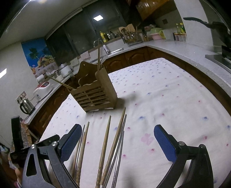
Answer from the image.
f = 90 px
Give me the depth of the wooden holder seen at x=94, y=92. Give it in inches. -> roughly 11.1in
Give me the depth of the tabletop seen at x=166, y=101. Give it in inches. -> roughly 9.1in
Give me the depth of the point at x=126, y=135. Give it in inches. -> roughly 8.1in
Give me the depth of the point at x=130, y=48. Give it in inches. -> roughly 45.6in
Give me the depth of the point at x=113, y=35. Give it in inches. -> roughly 57.6in
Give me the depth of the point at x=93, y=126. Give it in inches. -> roughly 10.8in
